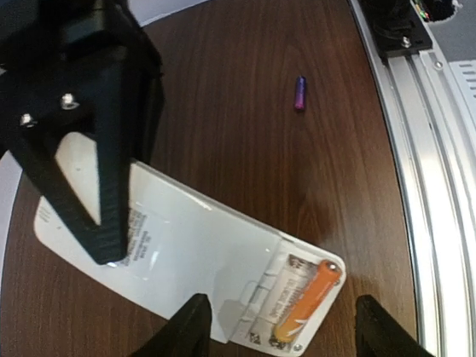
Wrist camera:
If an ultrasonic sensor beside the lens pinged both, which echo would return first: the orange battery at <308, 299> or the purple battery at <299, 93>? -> The orange battery
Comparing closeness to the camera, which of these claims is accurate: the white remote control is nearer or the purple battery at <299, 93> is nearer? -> The white remote control is nearer
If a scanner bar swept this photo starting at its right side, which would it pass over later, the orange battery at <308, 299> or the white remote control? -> The white remote control
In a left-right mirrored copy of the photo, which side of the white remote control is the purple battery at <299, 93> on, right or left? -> Left
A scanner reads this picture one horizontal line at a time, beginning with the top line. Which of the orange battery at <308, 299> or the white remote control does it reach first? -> The white remote control
